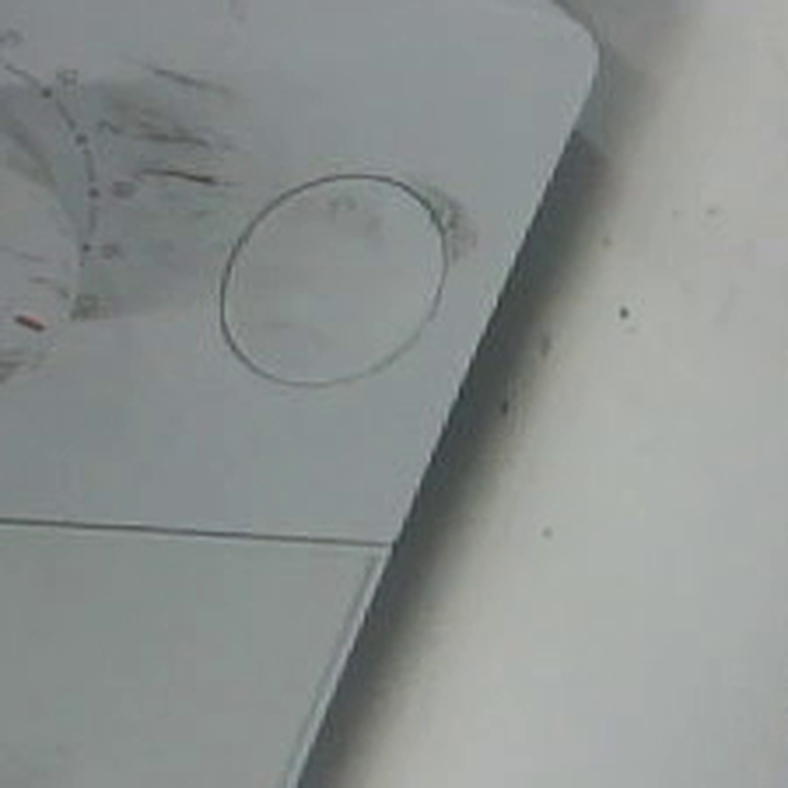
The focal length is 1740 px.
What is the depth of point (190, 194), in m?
0.24
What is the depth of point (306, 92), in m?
0.24
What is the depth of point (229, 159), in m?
0.24
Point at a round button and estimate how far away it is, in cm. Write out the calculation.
Pixel: (334, 278)
Edge pixels: (250, 365), (418, 197)
Span in pixels = sqrt((418 - 250)^2 + (365 - 197)^2) = 238 px
Real span ≈ 3.5 cm
Distance from the camera = focal length * real span / span in pixels = 1740 * 3.5 / 238 = 25.6 cm
